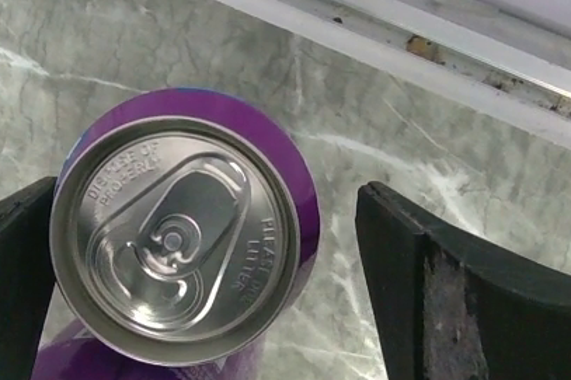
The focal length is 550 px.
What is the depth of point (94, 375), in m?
0.126
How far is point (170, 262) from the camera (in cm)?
12.2
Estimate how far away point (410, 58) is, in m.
0.231
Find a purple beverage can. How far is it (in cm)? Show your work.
Position in the image: (184, 233)
Opposite edges: (84, 322), (279, 128)
Apparent size = sqrt((279 - 84)**2 + (322 - 128)**2) = 275 px
Actual size ~ 6.2 cm
Distance from the camera = focal length * actual size / apparent size = 550 * 6.2 / 275 = 12.4 cm
